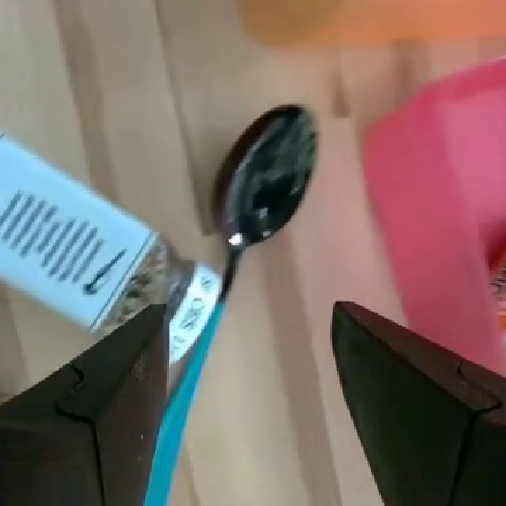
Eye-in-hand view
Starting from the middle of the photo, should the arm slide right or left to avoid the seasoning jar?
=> right
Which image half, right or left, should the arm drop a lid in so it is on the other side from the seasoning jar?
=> right
